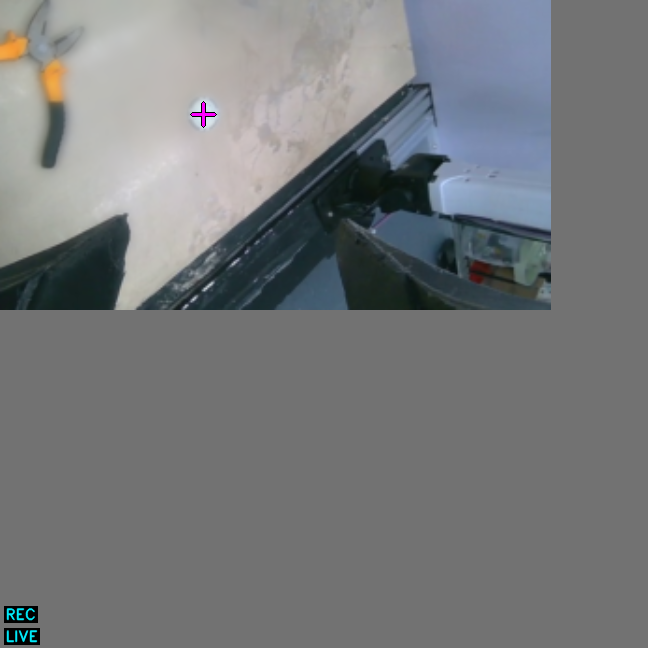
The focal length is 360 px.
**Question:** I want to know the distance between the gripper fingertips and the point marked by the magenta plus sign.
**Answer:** Roughly 0.284 m.

